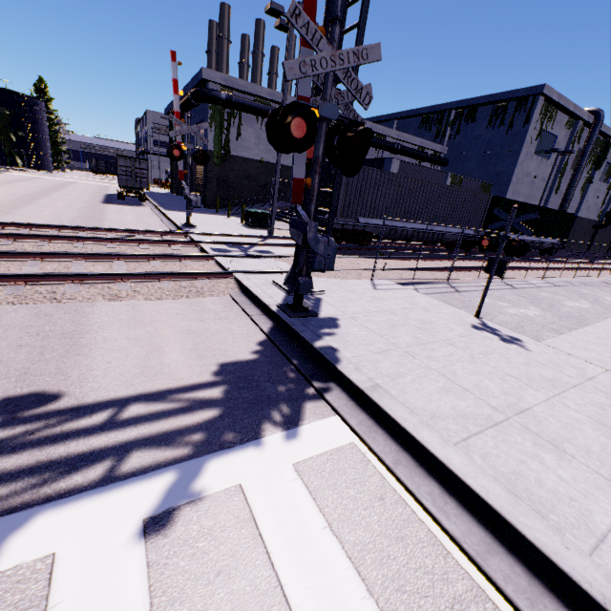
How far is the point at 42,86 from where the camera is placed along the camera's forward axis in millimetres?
64750

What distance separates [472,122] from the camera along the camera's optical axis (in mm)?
37000

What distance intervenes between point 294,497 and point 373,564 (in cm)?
83

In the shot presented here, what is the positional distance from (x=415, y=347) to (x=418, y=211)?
14142mm

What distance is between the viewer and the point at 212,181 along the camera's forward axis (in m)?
27.7

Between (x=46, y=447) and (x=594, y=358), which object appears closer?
(x=46, y=447)

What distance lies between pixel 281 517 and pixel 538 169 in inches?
1849

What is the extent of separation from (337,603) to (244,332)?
438 cm

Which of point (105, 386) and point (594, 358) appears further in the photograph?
point (594, 358)

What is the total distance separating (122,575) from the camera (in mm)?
2162

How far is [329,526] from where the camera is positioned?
2682 millimetres

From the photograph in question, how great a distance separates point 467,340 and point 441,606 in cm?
512

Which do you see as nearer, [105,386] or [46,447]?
[46,447]

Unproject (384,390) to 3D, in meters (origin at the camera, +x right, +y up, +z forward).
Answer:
(1.09, -1.19, 4.25)

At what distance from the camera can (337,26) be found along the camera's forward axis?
16.2ft

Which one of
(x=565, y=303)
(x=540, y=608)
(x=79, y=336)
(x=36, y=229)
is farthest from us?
(x=565, y=303)

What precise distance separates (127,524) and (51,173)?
72.5 meters

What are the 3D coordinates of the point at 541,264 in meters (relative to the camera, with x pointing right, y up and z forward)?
(17.05, 2.93, 22.05)

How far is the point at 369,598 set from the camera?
2232 millimetres

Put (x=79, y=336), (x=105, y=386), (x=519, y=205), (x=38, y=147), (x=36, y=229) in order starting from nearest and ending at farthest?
(x=105, y=386), (x=79, y=336), (x=36, y=229), (x=519, y=205), (x=38, y=147)

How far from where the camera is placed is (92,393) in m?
3.82

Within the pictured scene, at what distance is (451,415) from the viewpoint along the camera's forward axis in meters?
3.97

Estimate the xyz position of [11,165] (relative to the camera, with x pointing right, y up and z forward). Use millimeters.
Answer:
(-51380, 24479, 53469)
